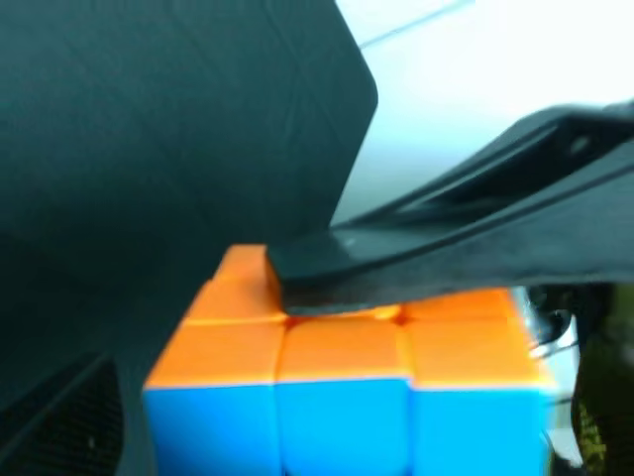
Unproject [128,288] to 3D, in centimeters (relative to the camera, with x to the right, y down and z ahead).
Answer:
(-10.7, 3.0, 34.4)

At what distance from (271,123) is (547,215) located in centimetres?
40.7

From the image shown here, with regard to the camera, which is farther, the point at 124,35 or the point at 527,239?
the point at 124,35

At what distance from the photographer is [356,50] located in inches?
24.30

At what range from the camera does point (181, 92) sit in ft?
1.329

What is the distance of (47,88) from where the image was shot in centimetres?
32.1

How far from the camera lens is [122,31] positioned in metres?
0.370

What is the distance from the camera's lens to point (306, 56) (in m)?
0.539

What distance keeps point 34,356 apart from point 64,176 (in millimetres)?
95

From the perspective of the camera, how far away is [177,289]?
373 mm

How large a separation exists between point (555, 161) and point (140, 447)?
29.0 centimetres

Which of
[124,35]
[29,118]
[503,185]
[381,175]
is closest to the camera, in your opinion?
[503,185]

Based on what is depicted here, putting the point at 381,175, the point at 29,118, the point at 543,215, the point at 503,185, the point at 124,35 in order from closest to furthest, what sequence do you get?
the point at 543,215 < the point at 503,185 < the point at 29,118 < the point at 124,35 < the point at 381,175

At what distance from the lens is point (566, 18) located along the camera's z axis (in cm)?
67.2

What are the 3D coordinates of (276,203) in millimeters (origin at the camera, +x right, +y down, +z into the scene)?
(-31, -25, 473)

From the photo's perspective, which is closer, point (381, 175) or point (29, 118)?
point (29, 118)

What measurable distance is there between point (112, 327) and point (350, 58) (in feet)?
1.263

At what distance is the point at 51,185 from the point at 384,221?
0.829ft

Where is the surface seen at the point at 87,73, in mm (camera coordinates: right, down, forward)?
(-130, -91, 344)

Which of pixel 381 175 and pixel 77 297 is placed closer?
pixel 77 297

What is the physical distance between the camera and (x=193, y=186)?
1.314 feet

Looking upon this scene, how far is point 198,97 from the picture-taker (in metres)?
0.418

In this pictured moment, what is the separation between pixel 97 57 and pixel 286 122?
0.181m
